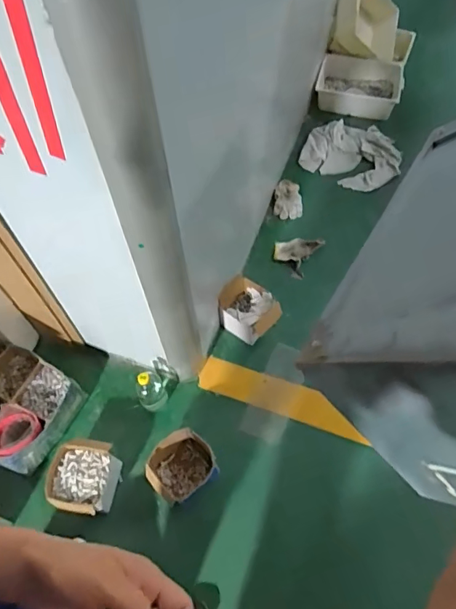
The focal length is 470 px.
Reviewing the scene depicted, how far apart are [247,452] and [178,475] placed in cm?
19.0

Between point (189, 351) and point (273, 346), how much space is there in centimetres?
29.6

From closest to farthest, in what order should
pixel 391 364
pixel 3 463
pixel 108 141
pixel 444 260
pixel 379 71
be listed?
pixel 391 364 < pixel 444 260 < pixel 108 141 < pixel 3 463 < pixel 379 71

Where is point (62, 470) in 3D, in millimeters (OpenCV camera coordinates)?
(-415, 415, 1222)

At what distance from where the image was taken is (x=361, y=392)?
21.01 inches

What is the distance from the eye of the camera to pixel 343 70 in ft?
6.945

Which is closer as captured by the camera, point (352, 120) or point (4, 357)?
point (4, 357)

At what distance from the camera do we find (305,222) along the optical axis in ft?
5.695

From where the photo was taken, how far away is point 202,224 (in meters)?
0.999

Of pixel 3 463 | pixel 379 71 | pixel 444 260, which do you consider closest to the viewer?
pixel 444 260

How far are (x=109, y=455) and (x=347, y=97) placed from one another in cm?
174.9

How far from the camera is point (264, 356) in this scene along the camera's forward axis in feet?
4.833

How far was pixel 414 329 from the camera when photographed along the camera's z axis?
48.0 cm

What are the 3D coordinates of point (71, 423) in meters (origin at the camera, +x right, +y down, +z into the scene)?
(-0.435, 0.331, 1.348)

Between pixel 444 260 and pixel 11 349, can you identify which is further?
pixel 11 349

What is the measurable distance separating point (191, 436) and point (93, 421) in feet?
0.992

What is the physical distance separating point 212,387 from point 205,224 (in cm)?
58.7

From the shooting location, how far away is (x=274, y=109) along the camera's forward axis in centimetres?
196.1

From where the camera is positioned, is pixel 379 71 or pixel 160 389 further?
pixel 379 71

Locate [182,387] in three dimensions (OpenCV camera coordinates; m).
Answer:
(-0.132, 0.242, 1.398)

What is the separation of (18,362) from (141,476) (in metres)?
0.485

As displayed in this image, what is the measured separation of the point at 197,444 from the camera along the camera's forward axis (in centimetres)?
127.3

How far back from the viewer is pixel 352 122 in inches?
81.04
